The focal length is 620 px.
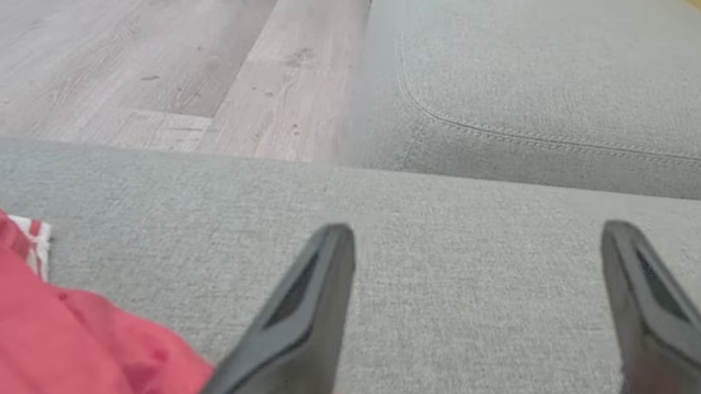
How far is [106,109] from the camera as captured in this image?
1.159 meters

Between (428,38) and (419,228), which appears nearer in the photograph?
(419,228)

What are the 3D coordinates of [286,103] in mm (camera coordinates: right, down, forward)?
(-120, -182, 1255)

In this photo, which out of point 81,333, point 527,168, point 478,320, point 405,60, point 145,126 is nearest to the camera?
point 81,333

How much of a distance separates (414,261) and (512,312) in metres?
0.047

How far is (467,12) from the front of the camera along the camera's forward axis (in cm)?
67.4

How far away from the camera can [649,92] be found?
534 mm

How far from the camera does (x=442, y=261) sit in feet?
0.837

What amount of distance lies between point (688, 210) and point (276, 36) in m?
1.357

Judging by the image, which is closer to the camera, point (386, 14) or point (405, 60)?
point (405, 60)

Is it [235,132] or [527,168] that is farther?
[235,132]

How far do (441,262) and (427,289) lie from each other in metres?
0.022

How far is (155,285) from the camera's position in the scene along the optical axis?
232 millimetres

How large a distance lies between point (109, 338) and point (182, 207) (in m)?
0.114

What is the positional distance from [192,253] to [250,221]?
0.032m

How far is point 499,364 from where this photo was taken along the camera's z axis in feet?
0.661

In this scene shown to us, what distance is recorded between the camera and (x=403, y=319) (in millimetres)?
220

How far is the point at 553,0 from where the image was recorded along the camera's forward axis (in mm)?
748

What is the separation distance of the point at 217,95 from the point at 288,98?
13.1 centimetres

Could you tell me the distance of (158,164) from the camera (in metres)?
0.323

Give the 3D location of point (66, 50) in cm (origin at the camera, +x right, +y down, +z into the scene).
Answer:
(-55.7, -29.4, 135.7)

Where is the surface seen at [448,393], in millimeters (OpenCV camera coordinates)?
(30, 61, 190)

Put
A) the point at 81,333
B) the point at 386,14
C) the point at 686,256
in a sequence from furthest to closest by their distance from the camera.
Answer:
the point at 386,14, the point at 686,256, the point at 81,333
